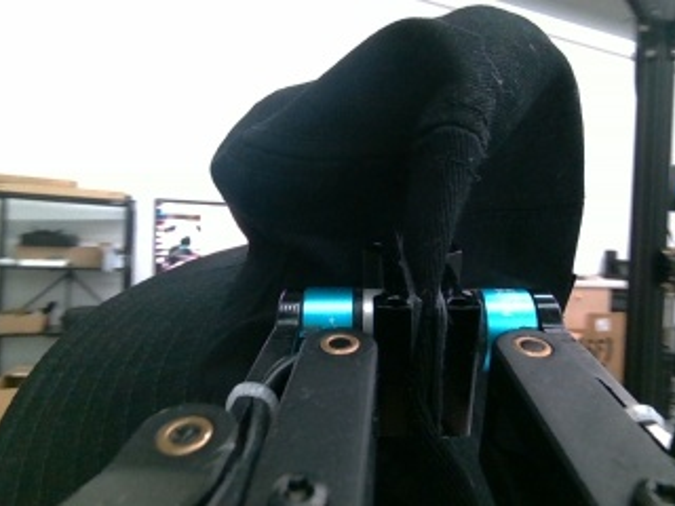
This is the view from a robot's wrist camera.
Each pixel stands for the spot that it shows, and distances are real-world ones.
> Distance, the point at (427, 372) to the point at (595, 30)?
~4.54 meters.
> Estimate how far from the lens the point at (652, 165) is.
~1.34 meters.
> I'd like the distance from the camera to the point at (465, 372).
~0.09 meters.
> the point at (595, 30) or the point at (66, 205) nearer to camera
The point at (66, 205).
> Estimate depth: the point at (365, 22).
~3.17 meters.
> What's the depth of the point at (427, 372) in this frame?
~0.09 meters.
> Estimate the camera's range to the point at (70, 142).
~2.74 meters.
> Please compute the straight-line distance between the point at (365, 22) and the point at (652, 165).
~2.39 meters.
